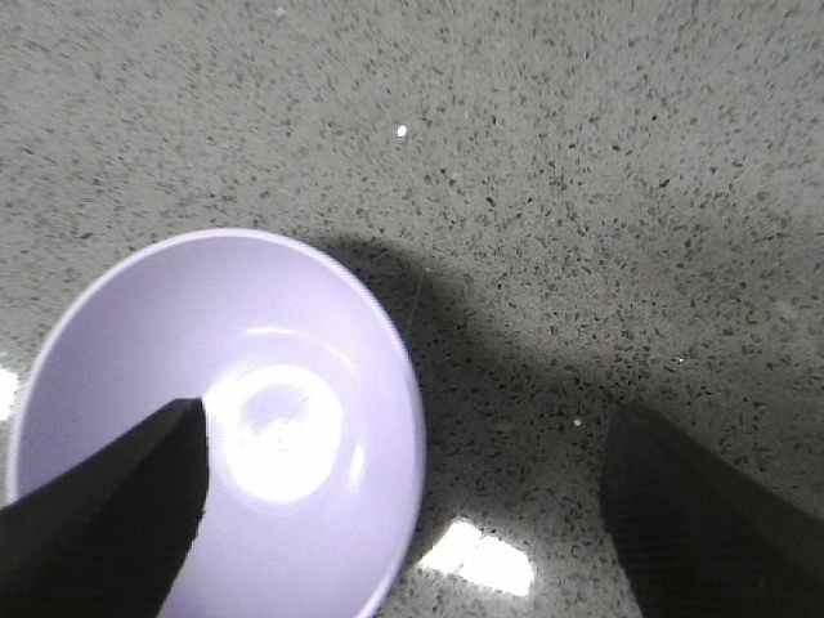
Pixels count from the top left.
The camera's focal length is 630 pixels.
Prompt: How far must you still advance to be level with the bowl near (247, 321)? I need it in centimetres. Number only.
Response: 11.1

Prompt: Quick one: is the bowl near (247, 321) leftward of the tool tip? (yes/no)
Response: Yes

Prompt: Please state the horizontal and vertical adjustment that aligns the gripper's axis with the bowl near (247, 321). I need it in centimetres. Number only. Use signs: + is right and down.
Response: (-5.8, 2.4)

